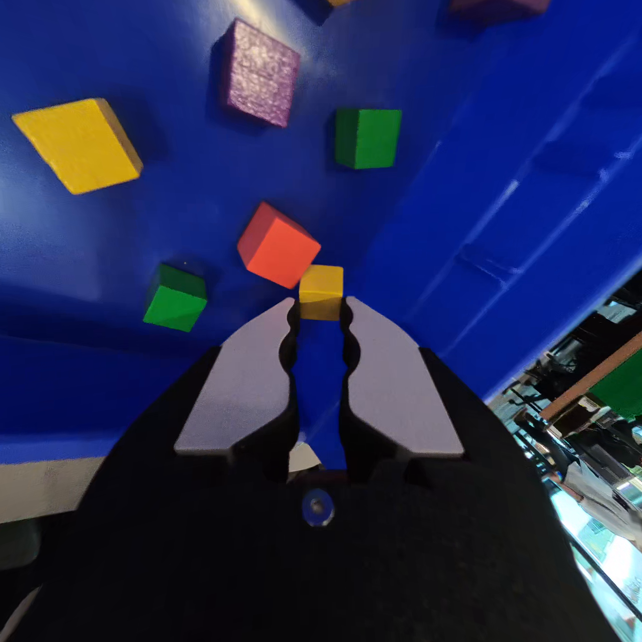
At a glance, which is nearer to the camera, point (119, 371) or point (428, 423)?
point (428, 423)

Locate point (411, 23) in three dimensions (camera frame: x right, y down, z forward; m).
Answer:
(0.037, -0.120, 0.108)

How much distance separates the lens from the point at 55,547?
29.7cm

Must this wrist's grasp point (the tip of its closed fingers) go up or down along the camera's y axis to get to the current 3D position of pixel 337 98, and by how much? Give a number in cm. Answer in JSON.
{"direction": "up", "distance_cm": 8.4}

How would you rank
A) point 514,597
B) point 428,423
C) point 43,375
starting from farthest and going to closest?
1. point 43,375
2. point 428,423
3. point 514,597

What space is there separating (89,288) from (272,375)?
0.099 metres

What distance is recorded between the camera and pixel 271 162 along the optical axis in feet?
0.385

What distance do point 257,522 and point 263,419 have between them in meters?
0.024

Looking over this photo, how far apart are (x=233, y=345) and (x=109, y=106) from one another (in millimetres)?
87

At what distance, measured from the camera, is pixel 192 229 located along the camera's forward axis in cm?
12.1

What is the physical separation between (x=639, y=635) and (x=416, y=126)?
6928 millimetres

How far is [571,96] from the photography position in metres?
0.105

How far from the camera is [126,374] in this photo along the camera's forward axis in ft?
0.438

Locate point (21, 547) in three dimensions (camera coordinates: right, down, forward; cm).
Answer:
(-30.8, 23.3, 27.6)

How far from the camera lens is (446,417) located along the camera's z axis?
0.231 ft

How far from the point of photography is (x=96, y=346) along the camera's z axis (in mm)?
135

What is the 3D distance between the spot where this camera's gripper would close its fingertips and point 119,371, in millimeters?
105

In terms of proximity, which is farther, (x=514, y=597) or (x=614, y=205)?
(x=614, y=205)

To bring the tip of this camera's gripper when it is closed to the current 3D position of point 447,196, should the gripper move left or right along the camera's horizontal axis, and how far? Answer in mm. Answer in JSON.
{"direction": "right", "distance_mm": 65}

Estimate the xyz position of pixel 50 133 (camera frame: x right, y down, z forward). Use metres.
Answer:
(-0.074, -0.051, 0.074)

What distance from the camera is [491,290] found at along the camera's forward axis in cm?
11.6

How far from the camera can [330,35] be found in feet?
0.330

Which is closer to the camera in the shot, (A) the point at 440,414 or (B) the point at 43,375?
(A) the point at 440,414

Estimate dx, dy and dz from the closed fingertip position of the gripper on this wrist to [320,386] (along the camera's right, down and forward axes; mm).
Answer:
(0, 52, 33)

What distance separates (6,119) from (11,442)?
0.346ft

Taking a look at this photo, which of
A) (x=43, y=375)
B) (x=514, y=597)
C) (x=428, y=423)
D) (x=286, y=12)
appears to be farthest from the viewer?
(x=43, y=375)

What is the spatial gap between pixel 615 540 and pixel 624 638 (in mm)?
1094
